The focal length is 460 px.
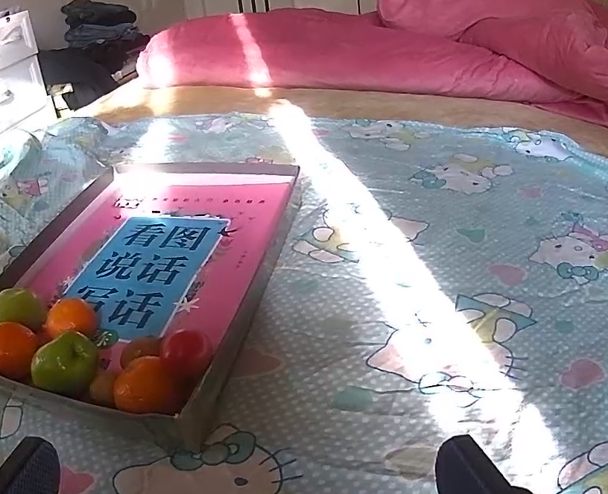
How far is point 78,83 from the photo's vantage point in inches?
63.50

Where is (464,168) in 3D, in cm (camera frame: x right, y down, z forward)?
(19.7, -9.9, 53.4)

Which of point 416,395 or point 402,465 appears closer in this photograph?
point 402,465

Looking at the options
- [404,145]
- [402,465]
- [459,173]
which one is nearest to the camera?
[402,465]

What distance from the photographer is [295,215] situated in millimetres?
450

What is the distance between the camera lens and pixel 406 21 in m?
0.959

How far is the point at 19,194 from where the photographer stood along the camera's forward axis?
1.711 feet

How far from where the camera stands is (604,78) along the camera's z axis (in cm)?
59.8

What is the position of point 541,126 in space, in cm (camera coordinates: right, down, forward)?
(40.7, -21.6, 69.1)

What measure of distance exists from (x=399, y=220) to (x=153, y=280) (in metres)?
0.238

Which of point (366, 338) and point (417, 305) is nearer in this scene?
point (366, 338)

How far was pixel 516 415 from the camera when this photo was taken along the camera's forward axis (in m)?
0.246

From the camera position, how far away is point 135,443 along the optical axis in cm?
25.0

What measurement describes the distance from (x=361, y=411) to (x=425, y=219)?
237mm

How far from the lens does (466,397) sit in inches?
10.40

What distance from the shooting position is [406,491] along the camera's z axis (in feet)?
0.691

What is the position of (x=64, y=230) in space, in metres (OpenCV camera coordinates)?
(-0.241, -0.022, 0.421)

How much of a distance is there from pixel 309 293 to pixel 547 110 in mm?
719

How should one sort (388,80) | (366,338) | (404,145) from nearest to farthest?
(366,338), (404,145), (388,80)

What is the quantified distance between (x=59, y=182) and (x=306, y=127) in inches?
13.98

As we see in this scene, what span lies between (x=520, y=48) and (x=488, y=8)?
0.186m

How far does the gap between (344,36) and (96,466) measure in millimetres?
919

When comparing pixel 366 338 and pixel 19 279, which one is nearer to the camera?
pixel 366 338
